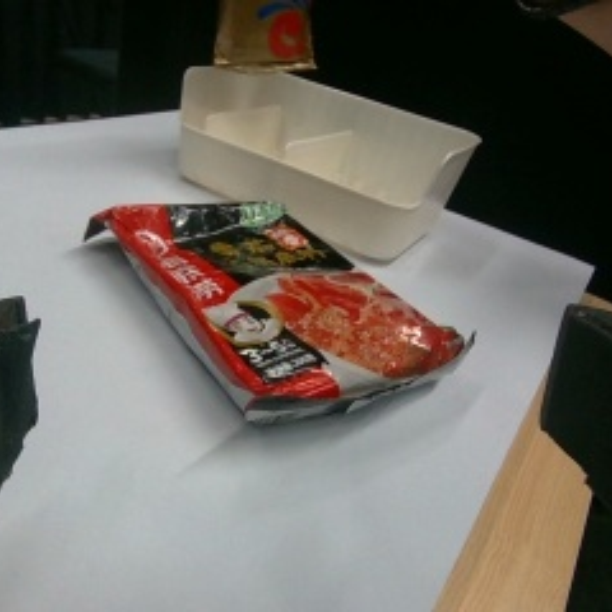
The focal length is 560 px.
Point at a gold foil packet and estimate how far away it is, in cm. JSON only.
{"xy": [266, 29], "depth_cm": 44.8}
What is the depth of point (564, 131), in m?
0.682
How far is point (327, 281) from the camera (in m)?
0.312
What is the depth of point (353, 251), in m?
0.433
